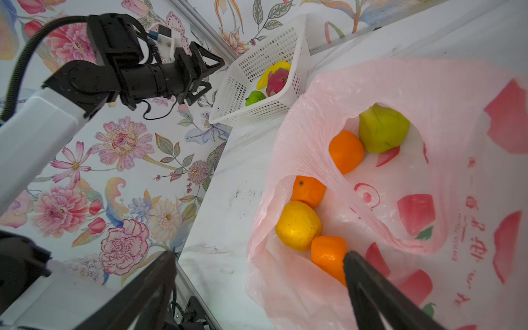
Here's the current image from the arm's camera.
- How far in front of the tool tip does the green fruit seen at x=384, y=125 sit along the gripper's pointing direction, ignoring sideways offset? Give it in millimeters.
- I'd say 215 mm.
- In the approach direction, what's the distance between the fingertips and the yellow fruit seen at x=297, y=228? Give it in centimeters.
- The yellow fruit seen at x=297, y=228 is 16.1 cm ahead.
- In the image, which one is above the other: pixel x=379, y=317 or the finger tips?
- The finger tips appear above pixel x=379, y=317 in the image.
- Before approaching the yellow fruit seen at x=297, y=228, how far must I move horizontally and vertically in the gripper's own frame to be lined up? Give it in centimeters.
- It's 6.4 cm to the right and 14.3 cm down in the gripper's frame.
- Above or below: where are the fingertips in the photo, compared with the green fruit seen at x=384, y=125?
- The fingertips appear below the green fruit seen at x=384, y=125 in the photo.
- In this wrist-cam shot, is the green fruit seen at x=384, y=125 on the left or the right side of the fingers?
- Right for the green fruit seen at x=384, y=125.
